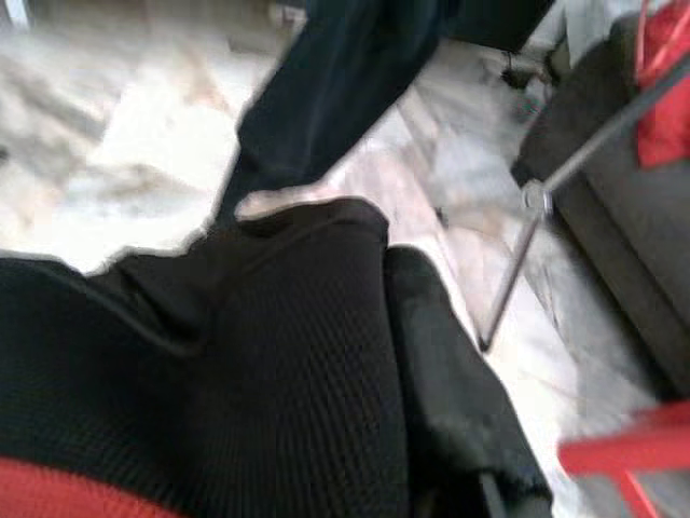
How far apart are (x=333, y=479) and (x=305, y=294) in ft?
0.088

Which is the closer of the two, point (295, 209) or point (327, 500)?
point (327, 500)

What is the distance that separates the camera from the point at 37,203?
85.4cm

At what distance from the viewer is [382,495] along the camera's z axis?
6.3 cm

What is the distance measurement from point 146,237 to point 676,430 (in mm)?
1093

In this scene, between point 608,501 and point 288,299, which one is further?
point 608,501

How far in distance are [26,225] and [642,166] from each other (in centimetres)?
133.0

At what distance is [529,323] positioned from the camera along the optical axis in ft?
3.603

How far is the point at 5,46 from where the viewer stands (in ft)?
3.373

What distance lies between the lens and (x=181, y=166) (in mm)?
1009

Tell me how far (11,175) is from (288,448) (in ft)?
3.458

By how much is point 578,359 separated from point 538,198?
1.630 ft

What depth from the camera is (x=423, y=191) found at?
1.245m

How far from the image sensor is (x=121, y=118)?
3.369 ft

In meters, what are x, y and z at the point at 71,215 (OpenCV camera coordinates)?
(-0.545, -0.079, 0.863)

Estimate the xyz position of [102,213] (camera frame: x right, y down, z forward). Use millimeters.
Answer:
(-494, -85, 885)

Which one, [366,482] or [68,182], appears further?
[68,182]

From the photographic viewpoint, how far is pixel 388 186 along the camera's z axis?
1209mm

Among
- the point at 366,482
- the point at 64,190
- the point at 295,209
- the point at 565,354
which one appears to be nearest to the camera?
the point at 366,482

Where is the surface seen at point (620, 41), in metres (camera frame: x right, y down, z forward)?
(0.670, -0.516, 1.041)

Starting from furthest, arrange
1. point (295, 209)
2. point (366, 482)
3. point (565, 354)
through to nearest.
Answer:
point (565, 354) > point (295, 209) > point (366, 482)

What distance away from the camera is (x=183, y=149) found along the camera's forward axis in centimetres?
103.6

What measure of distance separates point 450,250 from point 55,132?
3.193 ft
